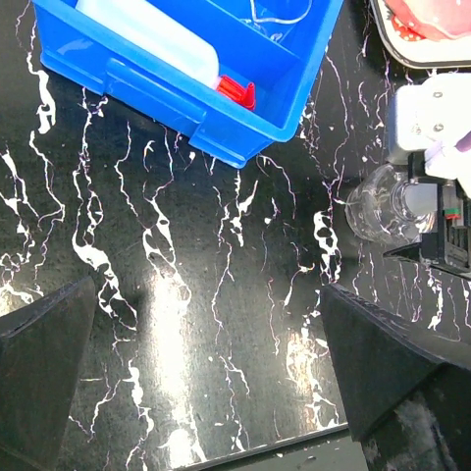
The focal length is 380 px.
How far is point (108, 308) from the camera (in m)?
0.301
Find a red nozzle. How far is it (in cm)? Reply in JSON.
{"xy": [242, 95], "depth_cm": 31.0}
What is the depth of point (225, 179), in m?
0.347
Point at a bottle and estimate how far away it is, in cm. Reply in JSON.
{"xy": [391, 210], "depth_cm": 33.7}
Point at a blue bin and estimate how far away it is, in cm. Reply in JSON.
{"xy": [277, 56], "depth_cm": 32.3}
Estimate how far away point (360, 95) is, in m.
0.411
